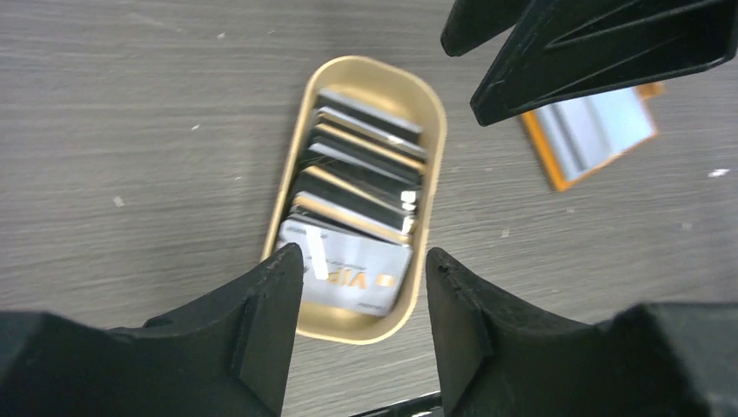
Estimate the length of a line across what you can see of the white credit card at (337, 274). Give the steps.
Real size ~ 5.2 cm
Edges: (330, 305), (347, 233)
Size in pixels = sqrt((347 - 330)**2 + (305 - 233)**2) = 74 px
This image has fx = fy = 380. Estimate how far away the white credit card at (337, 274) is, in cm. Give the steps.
Depth = focal length * real size / size in pixels = 380 * 5.2 / 74 = 26.7 cm
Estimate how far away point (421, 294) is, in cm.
29.6
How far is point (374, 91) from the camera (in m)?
0.288
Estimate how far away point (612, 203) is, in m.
0.369
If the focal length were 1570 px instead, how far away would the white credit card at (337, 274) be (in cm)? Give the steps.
Depth = focal length * real size / size in pixels = 1570 * 5.2 / 74 = 110.3 cm
